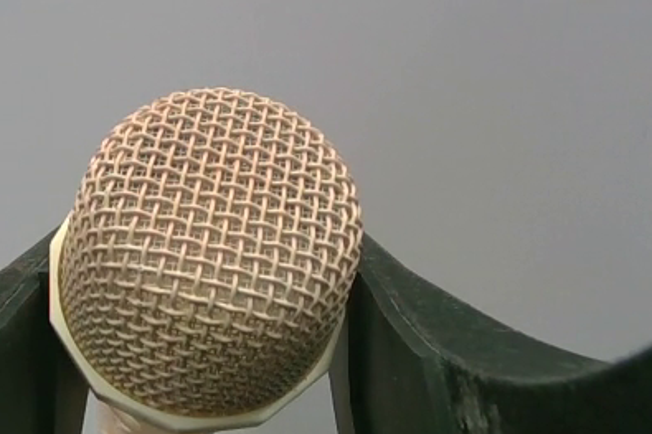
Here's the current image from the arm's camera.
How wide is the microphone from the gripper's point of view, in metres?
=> 0.055
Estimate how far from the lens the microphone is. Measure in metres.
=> 0.098
